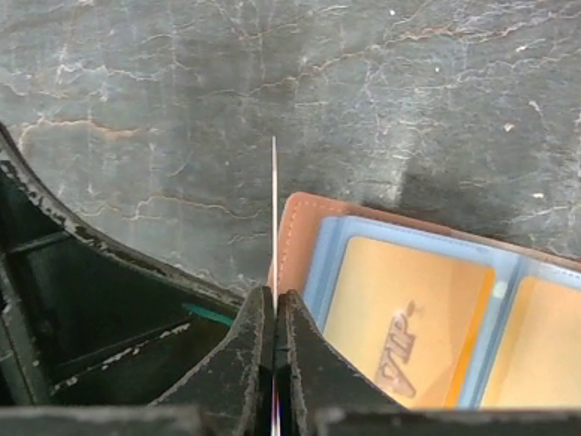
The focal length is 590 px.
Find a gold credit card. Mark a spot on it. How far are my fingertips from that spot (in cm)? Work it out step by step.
Where the fingertips would meet: pixel (275, 305), depth ≈ 14.9 cm
Gold credit card: pixel (408, 309), depth ≈ 20.9 cm
Forward = object depth - fingertip depth = 20.9 - 14.9 = 6.0 cm
Right of the fingertips ≈ 4.7 cm
Down from the fingertips ≈ 0.9 cm
Distance = sqrt(forward^2 + right^2 + down^2) = sqrt(6.0^2 + 4.7^2 + 0.9^2) = 7.7 cm
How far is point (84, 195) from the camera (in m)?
0.298
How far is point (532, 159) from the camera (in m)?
0.202
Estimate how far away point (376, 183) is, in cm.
22.8
